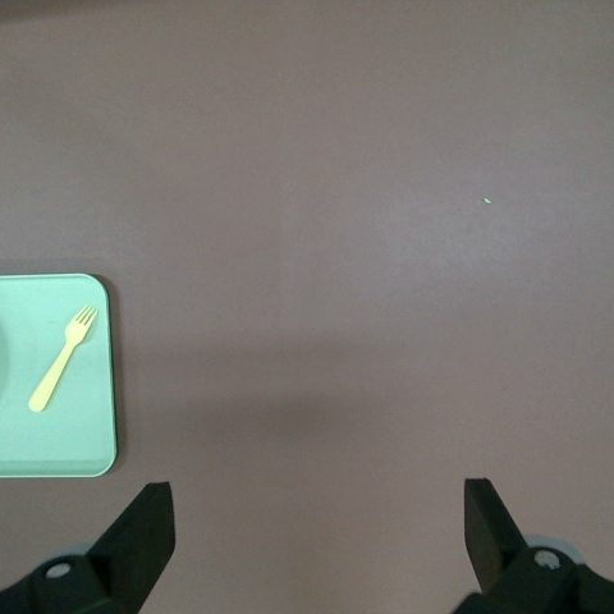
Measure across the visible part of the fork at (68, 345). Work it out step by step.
Real size ~ 16.2 cm
Edges: (33, 410), (90, 305)
Apparent size = sqrt((90 - 33)**2 + (410 - 305)**2) = 119 px
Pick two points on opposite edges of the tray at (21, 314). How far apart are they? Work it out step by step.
Real size ~ 26.7 cm
Edges: (26, 277), (28, 476)
Apparent size = sqrt((28 - 26)**2 + (476 - 277)**2) = 199 px
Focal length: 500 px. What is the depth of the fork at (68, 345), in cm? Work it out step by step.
Depth = focal length * real size / apparent size = 500 * 16.2 / 119 = 68.1 cm
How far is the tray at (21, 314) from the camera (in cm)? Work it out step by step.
Depth = focal length * real size / apparent size = 500 * 26.7 / 199 = 67.1 cm
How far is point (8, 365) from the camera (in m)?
0.65
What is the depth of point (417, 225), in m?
0.60
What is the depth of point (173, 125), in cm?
61.0
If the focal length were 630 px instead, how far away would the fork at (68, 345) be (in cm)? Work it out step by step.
Depth = focal length * real size / apparent size = 630 * 16.2 / 119 = 85.8 cm
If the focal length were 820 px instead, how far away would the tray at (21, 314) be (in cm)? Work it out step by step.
Depth = focal length * real size / apparent size = 820 * 26.7 / 199 = 110.0 cm
